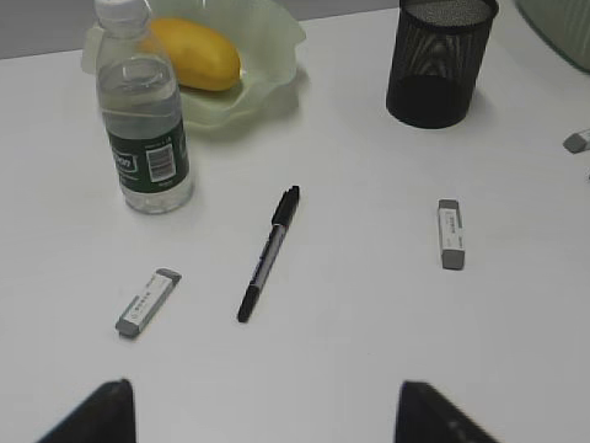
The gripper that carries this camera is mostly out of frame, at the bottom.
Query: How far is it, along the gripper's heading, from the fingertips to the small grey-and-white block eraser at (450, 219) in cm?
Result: 34.9 cm
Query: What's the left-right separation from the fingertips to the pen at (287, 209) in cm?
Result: right: 2.5 cm
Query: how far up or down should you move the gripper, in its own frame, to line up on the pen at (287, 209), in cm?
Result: down: 6.2 cm
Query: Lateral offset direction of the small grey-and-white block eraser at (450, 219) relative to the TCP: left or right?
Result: right
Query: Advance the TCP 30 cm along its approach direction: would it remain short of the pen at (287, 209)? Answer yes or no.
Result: yes
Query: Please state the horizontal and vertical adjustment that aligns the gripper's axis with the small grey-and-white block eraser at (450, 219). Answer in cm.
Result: right: 15.0 cm and down: 6.5 cm
